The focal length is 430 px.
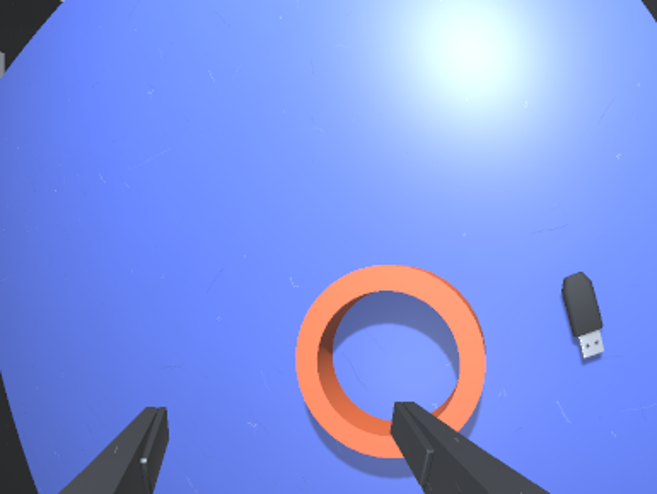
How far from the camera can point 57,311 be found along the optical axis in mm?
345

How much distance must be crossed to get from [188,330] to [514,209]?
0.223m

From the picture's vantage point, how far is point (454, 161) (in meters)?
0.227

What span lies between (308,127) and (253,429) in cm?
19.8

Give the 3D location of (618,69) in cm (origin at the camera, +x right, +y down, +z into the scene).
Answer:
(16.6, -10.1, 19.3)

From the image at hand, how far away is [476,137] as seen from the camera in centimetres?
22.3

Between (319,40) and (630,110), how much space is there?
0.190m

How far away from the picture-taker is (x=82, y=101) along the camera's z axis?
1.121 feet

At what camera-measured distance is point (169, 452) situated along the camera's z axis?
28.9 cm

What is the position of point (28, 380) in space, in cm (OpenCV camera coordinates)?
(-32.1, 14.1, 36.6)

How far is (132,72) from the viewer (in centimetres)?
31.8

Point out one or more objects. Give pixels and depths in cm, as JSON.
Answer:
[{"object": "plug", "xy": [582, 313], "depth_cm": 19.2}]

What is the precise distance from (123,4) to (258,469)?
41.4cm

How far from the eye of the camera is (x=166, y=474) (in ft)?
0.952

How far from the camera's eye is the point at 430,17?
0.762ft
